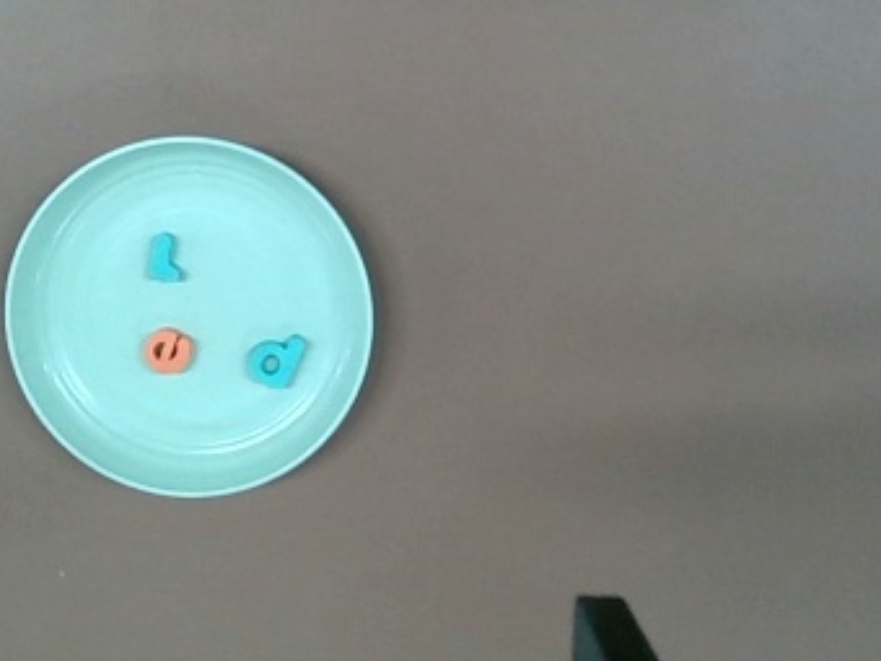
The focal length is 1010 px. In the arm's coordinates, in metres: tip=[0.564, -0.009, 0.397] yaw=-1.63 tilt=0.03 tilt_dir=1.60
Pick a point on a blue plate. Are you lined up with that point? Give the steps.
Blue plate: at (195, 237)
Going straight down, the gripper lands at: (350, 279)
Offset right in the image ~ -0.086 m
Offset up in the image ~ 0.023 m
Image right, in the arm's axes = (cos(yaw), sin(yaw)) = (cos(-1.63), sin(-1.63)) = (-0.059, -0.998)
Image up, in the arm's axes = (-sin(yaw), cos(yaw)) = (0.998, -0.059)
Move = offset right * image right + offset up * image up = -0.086 * (-0.059, -0.998) + 0.023 * (0.998, -0.059) = (0.028, 0.084) m
New position = tip + move = (0.564, -0.009) + (0.028, 0.084) = (0.592, 0.075) m
Length of the move = sqrt(0.028**2 + 0.084**2) = 0.089 m
Lined up (within 0.02 m)? 0.089 >= 0.02, so no
